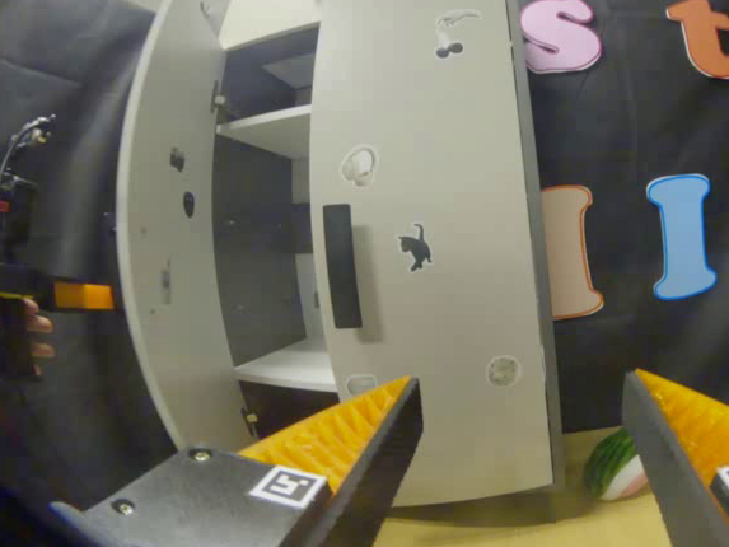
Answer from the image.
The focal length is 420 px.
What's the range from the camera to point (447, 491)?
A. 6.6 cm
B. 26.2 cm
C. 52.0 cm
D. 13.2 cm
C. 52.0 cm
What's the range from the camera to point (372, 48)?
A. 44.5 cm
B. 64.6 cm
A. 44.5 cm
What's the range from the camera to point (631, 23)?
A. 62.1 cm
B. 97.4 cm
A. 62.1 cm
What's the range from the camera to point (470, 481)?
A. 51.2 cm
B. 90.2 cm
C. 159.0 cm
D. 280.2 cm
A. 51.2 cm
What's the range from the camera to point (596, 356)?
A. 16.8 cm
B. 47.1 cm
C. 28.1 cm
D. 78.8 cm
D. 78.8 cm
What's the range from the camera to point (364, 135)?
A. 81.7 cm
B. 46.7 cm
B. 46.7 cm
